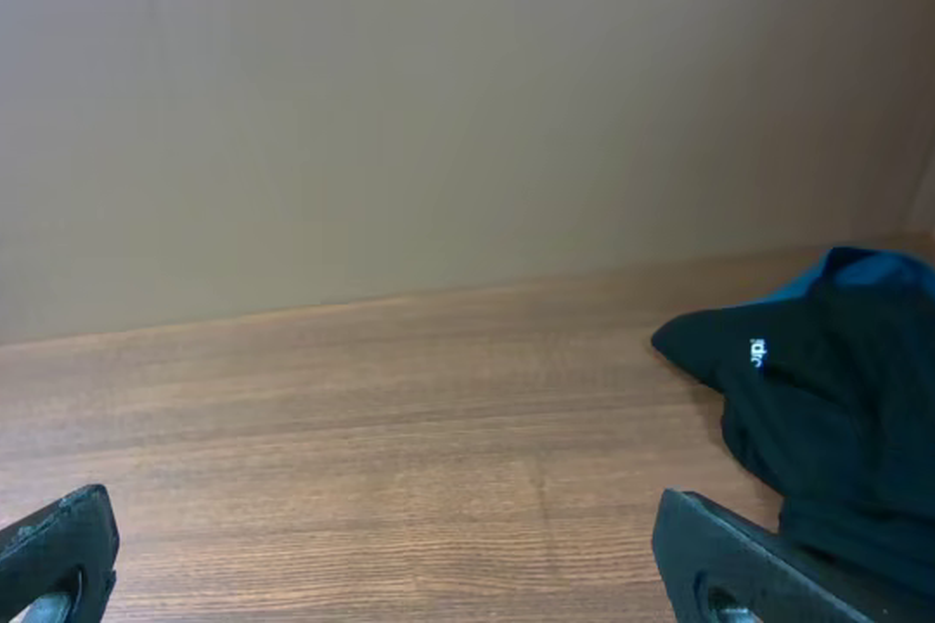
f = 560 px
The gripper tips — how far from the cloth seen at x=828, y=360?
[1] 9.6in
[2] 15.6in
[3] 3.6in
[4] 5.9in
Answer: [2]
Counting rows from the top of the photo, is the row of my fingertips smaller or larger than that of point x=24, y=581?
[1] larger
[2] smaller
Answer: [2]
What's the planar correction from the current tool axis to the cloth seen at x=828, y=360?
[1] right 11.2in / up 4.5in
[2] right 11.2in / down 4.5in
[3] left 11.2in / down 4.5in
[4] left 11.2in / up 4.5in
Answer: [2]
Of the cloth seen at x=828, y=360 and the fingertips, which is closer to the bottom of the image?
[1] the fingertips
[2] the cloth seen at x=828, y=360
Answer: [1]
